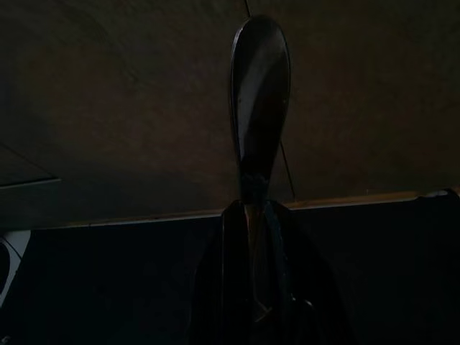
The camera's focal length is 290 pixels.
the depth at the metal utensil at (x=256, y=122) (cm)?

around 10.0 centimetres

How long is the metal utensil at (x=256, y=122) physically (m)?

around 0.065 metres

